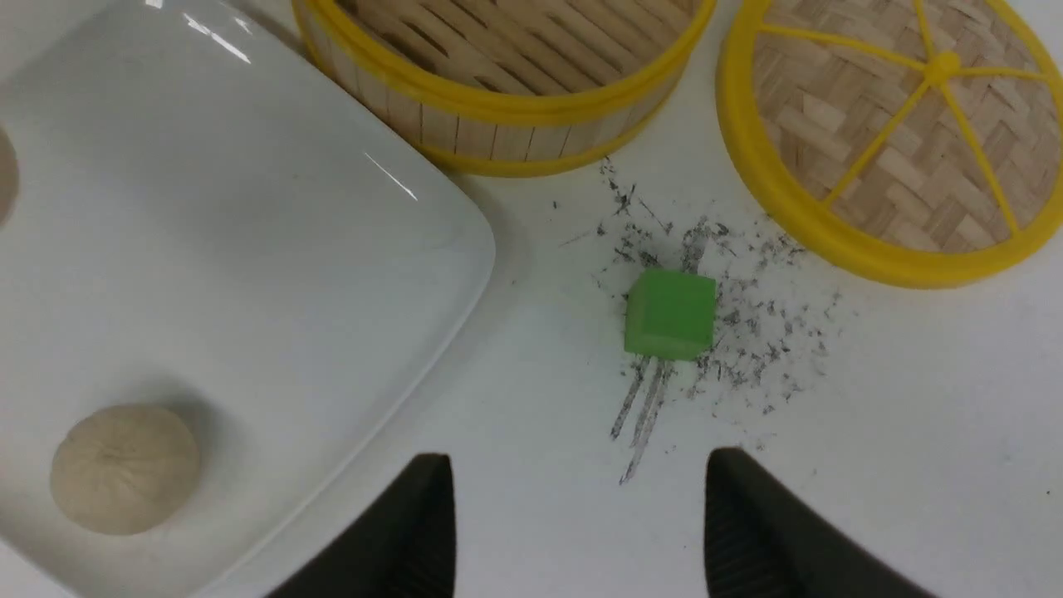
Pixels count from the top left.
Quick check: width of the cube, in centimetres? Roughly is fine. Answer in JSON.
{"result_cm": 4}
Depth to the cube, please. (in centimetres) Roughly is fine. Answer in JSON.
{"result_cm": 36}
